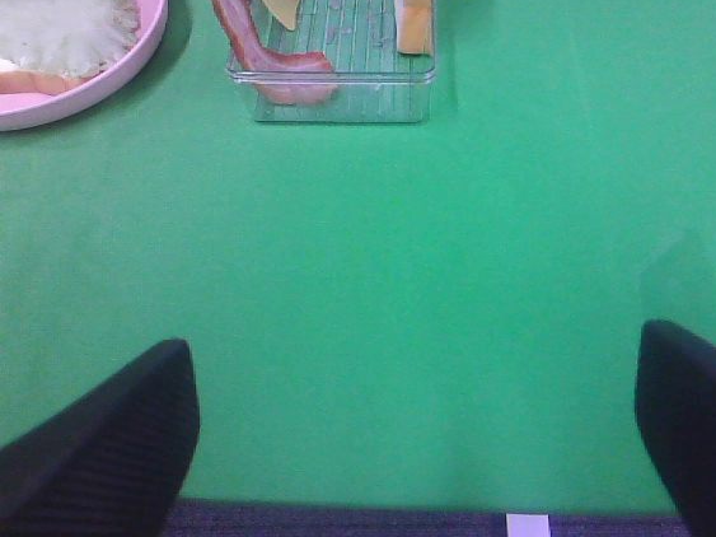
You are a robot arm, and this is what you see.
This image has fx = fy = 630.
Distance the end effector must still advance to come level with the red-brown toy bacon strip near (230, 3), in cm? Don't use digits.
thirty-two centimetres
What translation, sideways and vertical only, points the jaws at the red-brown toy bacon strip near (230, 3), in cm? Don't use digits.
left by ten centimetres / up by five centimetres
